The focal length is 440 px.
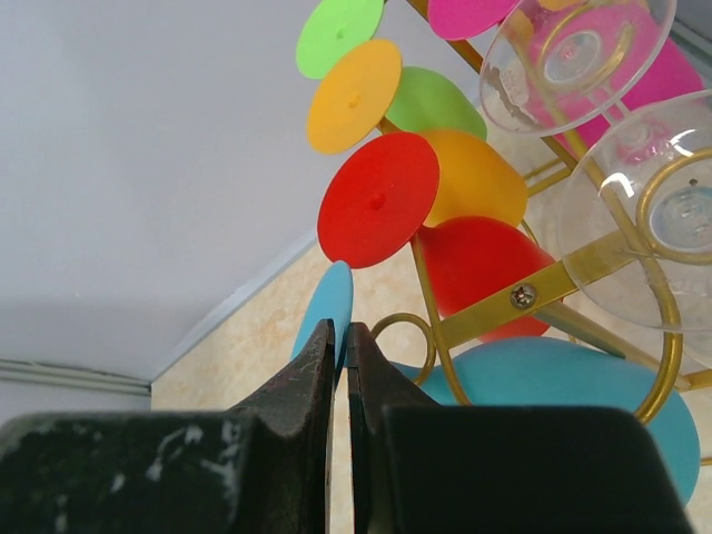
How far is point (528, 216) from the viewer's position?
0.52 meters

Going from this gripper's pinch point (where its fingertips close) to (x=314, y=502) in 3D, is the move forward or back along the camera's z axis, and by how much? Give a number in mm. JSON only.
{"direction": "back", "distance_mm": 87}

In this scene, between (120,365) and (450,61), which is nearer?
(450,61)

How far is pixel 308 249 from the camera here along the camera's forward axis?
78.8 centimetres

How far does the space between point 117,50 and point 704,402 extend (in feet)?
2.25

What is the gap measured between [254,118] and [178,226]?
0.24m

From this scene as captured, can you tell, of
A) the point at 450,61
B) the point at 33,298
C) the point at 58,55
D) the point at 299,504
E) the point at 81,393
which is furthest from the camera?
the point at 81,393

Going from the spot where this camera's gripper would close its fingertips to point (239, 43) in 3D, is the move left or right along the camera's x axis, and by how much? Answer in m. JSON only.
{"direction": "left", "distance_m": 0.136}

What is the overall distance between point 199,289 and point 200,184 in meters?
0.27

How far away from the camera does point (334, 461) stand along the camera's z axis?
0.08m

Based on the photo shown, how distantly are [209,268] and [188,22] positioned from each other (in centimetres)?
43.9

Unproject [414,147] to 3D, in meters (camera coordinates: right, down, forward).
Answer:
(0.028, -0.058, 0.205)

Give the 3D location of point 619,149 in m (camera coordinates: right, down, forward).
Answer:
(0.084, -0.039, 0.138)

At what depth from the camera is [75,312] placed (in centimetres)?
82.3

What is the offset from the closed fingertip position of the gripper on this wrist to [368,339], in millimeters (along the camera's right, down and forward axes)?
(7, 0, -24)

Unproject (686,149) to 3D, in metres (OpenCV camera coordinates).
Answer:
(0.097, -0.036, 0.127)

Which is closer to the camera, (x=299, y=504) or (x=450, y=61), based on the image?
(x=299, y=504)

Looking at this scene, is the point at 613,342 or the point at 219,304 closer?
the point at 613,342

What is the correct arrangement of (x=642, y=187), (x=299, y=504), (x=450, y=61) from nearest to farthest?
(x=299, y=504)
(x=642, y=187)
(x=450, y=61)

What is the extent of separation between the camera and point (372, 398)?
83mm

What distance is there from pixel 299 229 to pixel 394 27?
372 mm

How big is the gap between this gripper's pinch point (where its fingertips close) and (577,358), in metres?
0.10

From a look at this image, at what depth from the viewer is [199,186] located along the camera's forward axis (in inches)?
26.38

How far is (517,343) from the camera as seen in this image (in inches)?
7.21

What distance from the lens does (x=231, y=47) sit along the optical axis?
0.52 m

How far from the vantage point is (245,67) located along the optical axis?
0.55m

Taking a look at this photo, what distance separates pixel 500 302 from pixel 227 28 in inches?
19.09
